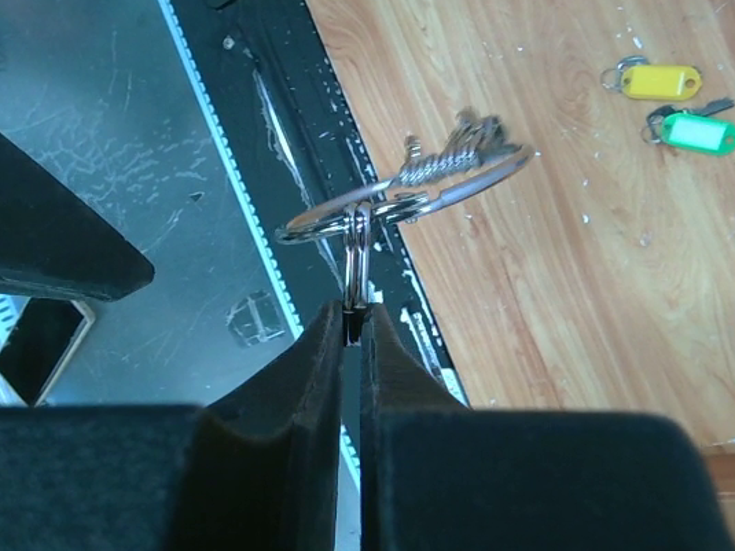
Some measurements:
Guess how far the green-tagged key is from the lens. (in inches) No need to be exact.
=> 14 in
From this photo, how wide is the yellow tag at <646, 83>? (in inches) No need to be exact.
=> 1 in
